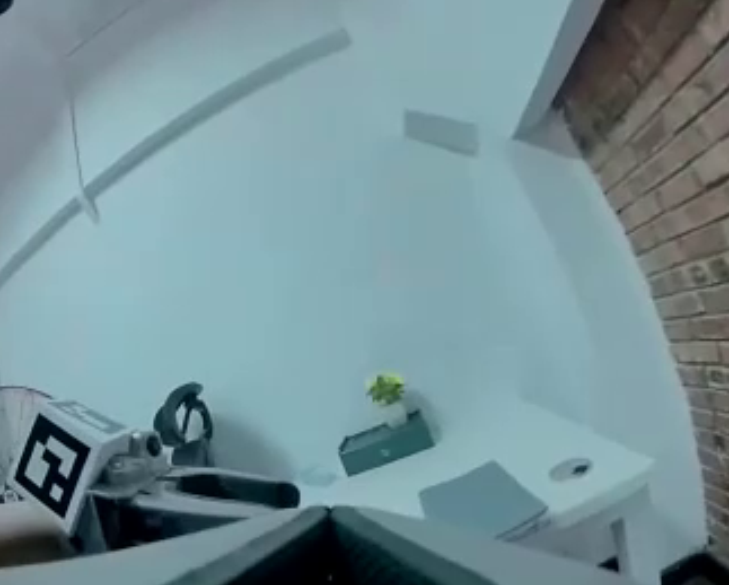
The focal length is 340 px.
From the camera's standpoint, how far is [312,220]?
1.031 metres

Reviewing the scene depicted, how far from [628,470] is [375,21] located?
1.418m

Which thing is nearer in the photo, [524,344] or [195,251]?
[524,344]

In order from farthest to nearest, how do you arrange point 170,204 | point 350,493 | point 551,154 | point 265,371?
point 170,204 > point 265,371 > point 551,154 > point 350,493

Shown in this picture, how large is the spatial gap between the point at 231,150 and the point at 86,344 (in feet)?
3.026

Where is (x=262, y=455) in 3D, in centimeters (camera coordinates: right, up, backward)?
(-31.0, -49.8, -94.7)

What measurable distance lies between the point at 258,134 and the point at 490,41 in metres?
0.772

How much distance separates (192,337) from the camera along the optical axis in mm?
1025

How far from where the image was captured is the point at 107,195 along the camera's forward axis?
1.152 meters

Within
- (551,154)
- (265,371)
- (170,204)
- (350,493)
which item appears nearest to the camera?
(350,493)

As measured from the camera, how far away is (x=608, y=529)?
0.355m

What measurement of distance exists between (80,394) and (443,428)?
1349 millimetres

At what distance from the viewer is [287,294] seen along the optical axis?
39.68 inches

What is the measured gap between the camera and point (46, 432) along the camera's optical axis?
154mm

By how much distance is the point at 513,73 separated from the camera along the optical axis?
67.9cm

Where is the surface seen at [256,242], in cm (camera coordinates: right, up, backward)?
(-33.9, 16.0, -104.3)

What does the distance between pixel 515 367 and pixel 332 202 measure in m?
0.717

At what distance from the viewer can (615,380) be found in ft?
2.402

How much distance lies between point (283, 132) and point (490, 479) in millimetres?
1137

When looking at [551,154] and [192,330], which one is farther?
[192,330]

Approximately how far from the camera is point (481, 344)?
36.27 inches

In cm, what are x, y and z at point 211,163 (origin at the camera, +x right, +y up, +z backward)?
(-53.1, 46.2, -110.6)

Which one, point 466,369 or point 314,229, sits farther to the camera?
point 314,229
